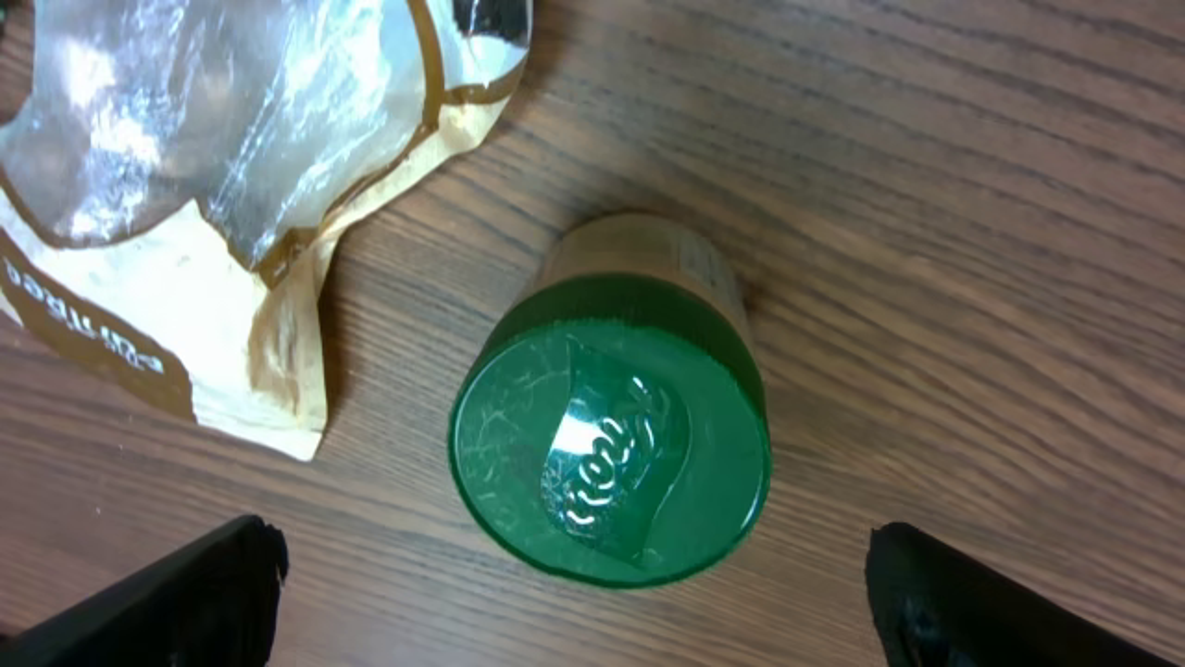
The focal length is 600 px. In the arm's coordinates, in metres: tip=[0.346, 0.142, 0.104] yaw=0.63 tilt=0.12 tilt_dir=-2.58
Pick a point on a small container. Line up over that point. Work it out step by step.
Small container: pixel (611, 428)
Spot straight below the gripper: (602, 457)
Error right in the picture: about 0.002 m
Error up in the picture: about 0.006 m
Picture right, in the arm's axes = (cos(yaw), sin(yaw)) = (cos(0.63), sin(0.63)) = (0.808, 0.589)
Picture up, in the arm's axes = (-sin(yaw), cos(yaw)) = (-0.589, 0.808)
Move = error right * picture right + error up * picture up = 0.002 * (0.808, 0.589) + 0.006 * (-0.589, 0.808) = (-0.002, 0.006) m
Goal = tip + move = (0.346, 0.142) + (-0.002, 0.006) = (0.344, 0.148) m
Length of the move = sqrt((-0.002)^2 + 0.006^2) = 0.006 m
Lined up before moving (within 0.02 m)? 0.006 < 0.02, so yes
